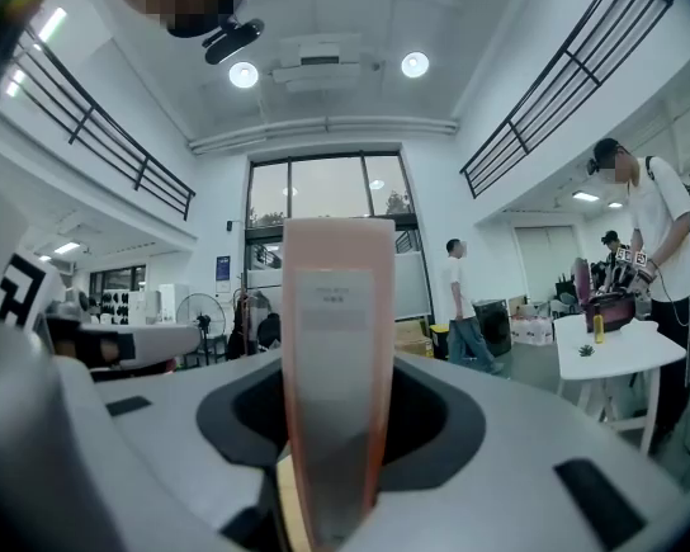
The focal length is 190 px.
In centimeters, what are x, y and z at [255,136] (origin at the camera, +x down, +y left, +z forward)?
(-275.1, 181.5, 304.0)

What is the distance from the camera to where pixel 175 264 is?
9.696 feet

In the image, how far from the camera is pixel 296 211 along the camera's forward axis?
3493mm

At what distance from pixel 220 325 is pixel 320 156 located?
3811 mm

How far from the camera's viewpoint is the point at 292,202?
3.519 meters

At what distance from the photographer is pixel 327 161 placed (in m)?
3.666

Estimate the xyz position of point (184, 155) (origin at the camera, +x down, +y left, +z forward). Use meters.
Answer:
(-2.381, 3.322, 2.775)

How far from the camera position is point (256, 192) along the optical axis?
3.547m

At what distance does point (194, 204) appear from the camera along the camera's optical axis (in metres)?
3.097

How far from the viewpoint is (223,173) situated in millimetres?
3201

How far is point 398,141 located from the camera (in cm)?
337.2

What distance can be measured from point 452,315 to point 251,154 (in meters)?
4.941

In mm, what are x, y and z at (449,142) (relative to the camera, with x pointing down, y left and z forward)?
(-2971, -2382, 3385)

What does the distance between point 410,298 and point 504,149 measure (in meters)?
3.021

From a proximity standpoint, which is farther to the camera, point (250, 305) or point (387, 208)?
point (387, 208)

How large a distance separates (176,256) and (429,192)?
16.436 ft

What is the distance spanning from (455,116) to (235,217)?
4937 millimetres

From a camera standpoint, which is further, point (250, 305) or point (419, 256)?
point (419, 256)

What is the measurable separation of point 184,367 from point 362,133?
5.362 metres

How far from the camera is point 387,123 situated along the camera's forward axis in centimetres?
311.6
